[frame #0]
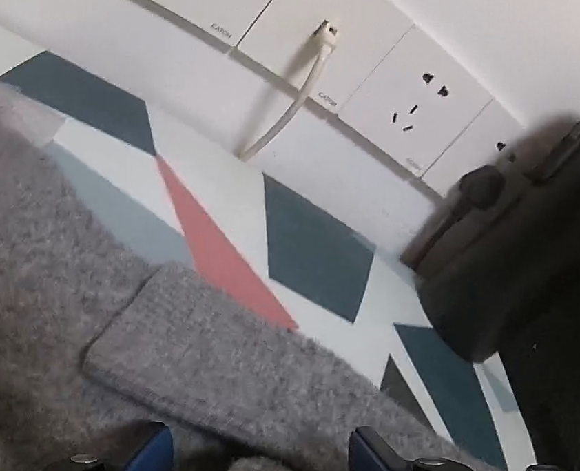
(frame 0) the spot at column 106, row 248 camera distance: 20.3 cm
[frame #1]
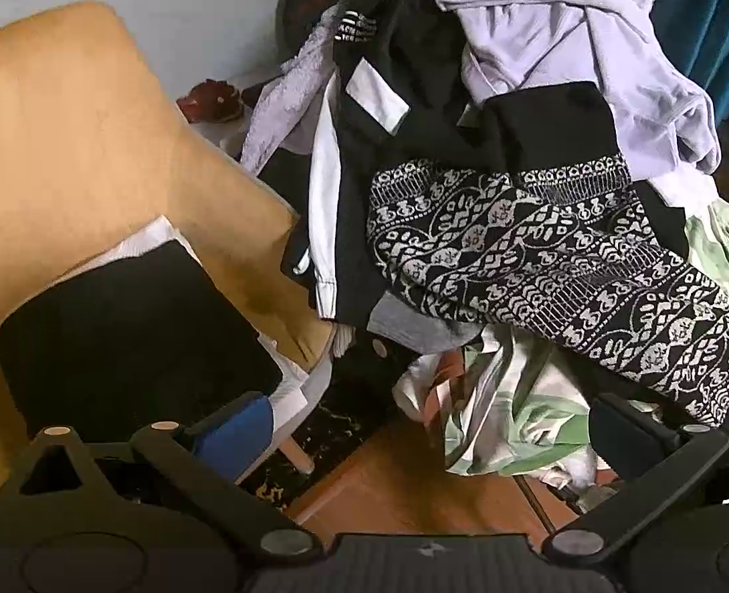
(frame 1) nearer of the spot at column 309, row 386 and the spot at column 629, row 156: the spot at column 629, row 156
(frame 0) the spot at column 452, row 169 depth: 39.5 cm
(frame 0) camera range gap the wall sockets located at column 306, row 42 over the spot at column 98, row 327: 16.4 cm
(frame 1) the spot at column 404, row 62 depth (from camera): 53.7 cm
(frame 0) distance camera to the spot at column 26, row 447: 12.2 cm
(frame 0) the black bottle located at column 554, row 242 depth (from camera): 33.7 cm
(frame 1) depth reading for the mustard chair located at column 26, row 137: 51.5 cm
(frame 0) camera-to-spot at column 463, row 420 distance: 31.0 cm
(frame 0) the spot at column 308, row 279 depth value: 30.8 cm
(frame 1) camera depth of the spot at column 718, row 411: 39.0 cm
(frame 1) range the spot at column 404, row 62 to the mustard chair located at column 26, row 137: 49.3 cm
